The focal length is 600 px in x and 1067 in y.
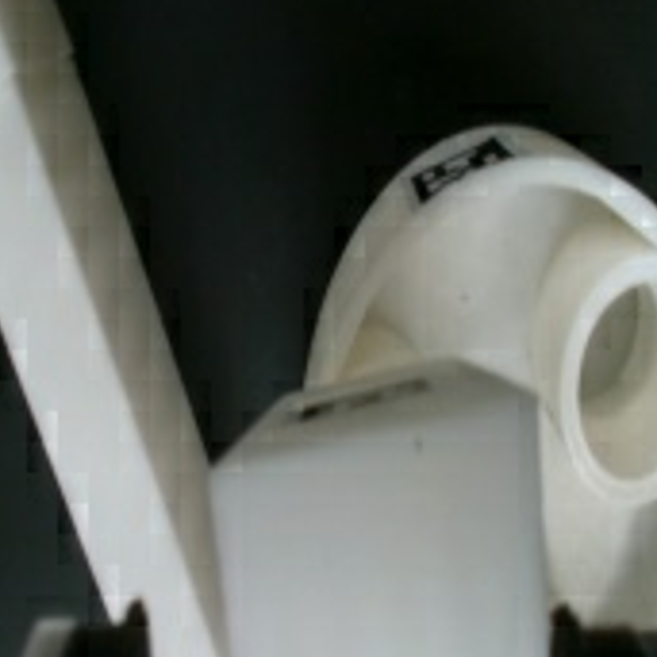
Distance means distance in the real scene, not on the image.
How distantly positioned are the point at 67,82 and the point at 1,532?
8.0cm

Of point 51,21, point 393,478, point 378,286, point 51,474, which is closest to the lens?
point 393,478

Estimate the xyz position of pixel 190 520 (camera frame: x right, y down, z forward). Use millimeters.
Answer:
(-34, 27, 149)

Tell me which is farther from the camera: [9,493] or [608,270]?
[9,493]

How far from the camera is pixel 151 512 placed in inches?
5.45

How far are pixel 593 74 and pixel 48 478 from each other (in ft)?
0.513

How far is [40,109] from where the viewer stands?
129 mm

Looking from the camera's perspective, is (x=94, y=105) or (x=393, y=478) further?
(x=94, y=105)

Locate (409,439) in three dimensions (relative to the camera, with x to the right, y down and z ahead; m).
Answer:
(0.008, 0.007, 0.064)

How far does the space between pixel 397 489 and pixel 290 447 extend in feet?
0.039

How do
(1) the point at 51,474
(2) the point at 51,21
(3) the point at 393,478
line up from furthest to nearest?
(1) the point at 51,474
(2) the point at 51,21
(3) the point at 393,478

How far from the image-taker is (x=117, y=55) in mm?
150

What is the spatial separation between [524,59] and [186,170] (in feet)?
0.279

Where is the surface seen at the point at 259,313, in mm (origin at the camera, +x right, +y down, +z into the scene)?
(-18, -2, 161)

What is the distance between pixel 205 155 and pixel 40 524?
0.079 metres

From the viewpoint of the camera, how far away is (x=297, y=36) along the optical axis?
14.8 centimetres

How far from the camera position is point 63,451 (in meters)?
0.136

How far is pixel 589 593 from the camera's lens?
0.538 ft

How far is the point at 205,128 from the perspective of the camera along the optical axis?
15.3cm

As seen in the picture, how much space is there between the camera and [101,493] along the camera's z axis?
137 mm

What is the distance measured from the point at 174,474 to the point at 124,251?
3.4cm

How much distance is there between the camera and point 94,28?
0.149 m
